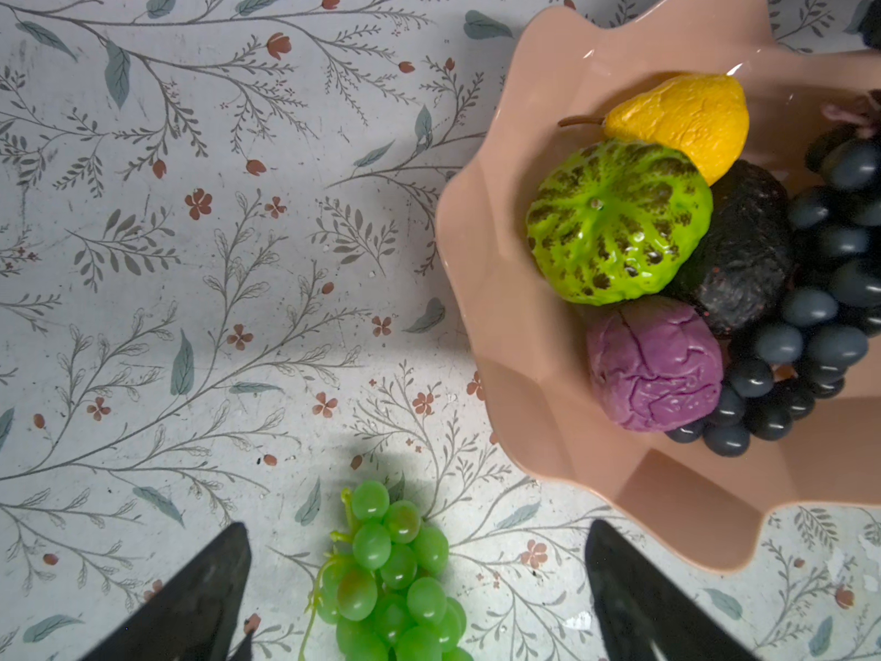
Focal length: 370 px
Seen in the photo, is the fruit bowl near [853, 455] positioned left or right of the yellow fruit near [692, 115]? right
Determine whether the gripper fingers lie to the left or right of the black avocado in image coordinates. left
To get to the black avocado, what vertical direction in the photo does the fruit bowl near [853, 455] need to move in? up
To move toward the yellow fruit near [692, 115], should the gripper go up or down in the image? up
